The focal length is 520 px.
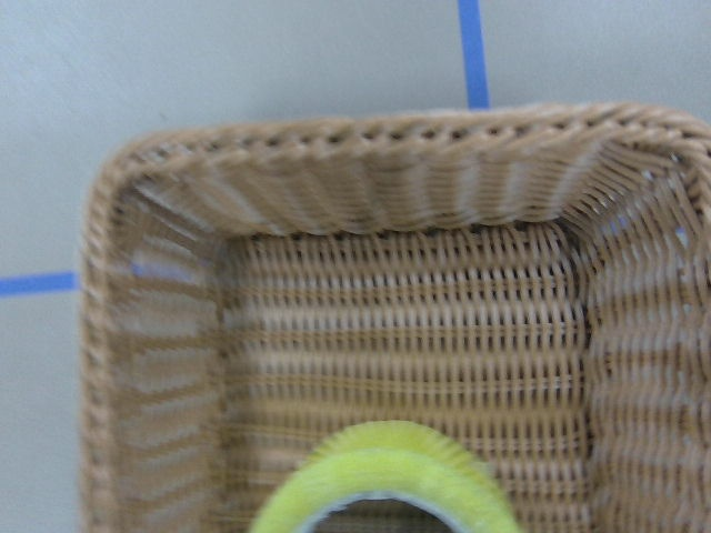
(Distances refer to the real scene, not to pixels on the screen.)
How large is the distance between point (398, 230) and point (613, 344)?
4.13 inches

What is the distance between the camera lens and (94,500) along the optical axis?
7.76 inches

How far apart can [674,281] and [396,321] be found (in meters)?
0.114

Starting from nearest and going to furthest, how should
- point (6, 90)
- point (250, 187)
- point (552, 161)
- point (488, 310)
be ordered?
1. point (552, 161)
2. point (250, 187)
3. point (488, 310)
4. point (6, 90)

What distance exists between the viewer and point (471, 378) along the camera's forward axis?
0.240 meters

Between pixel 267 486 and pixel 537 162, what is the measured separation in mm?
190

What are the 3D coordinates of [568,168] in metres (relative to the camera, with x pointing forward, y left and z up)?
(0.193, -0.080, 0.038)

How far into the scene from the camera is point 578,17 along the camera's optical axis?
24.7 centimetres

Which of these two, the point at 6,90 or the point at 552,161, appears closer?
the point at 552,161

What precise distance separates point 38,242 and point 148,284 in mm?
104

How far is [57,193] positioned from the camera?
0.914 ft

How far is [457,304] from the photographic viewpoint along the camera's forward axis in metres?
0.240

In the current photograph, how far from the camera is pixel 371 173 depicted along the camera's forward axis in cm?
20.0

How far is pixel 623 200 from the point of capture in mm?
204

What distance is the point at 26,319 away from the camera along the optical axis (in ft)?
0.907

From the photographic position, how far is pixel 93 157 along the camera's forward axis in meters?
0.277

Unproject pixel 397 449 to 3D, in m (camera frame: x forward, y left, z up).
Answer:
(0.219, -0.018, -0.077)

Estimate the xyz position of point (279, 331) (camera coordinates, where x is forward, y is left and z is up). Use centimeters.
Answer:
(25.0, 3.7, -3.1)

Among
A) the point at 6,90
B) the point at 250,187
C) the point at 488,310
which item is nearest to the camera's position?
the point at 250,187

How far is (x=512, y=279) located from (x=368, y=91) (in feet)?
0.384

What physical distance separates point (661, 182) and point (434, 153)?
84 mm

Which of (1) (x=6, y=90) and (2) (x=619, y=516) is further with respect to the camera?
(1) (x=6, y=90)

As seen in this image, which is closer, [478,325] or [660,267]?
[660,267]
